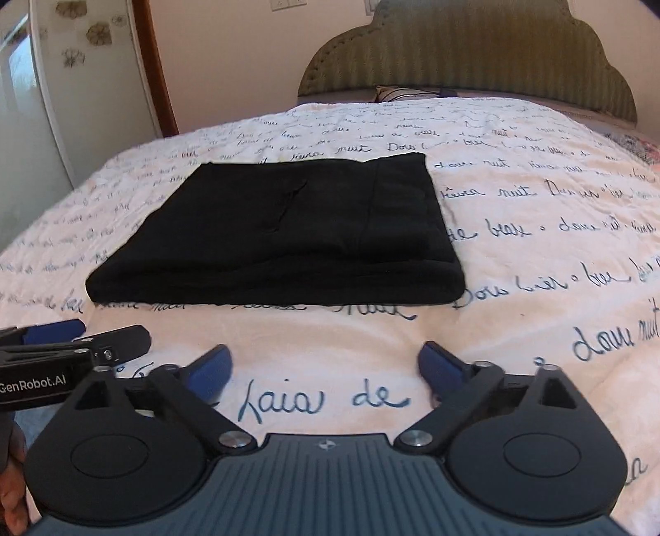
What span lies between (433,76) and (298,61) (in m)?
0.657

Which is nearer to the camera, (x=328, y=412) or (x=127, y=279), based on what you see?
(x=328, y=412)

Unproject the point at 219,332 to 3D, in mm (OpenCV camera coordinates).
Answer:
(-61, 31, 165)

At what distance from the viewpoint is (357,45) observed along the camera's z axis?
112.5 cm

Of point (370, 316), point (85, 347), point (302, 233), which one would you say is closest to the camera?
point (85, 347)

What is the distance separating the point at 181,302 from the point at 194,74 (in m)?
1.642

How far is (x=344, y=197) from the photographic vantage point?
9.00 inches

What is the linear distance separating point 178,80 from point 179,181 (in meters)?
1.402

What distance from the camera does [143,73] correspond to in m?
1.141

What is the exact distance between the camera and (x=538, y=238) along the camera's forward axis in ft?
0.629

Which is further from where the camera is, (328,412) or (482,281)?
(482,281)

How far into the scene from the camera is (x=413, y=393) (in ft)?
0.401

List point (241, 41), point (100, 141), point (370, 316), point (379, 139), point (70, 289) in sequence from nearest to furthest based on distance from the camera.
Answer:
1. point (370, 316)
2. point (70, 289)
3. point (379, 139)
4. point (100, 141)
5. point (241, 41)

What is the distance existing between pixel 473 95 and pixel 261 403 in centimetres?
153.9

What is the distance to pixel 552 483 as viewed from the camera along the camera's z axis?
3.5 cm

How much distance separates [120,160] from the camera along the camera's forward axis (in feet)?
2.112

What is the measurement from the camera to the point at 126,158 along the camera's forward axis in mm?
645

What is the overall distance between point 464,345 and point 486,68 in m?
1.606

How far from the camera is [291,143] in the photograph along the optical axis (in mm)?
448

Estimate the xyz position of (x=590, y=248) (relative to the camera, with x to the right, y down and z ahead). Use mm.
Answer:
(203, -22, 172)

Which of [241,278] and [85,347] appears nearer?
[85,347]

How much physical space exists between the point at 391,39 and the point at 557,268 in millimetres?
1438

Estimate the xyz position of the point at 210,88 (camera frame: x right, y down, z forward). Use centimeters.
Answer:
(-61.9, -99.0, 131.7)
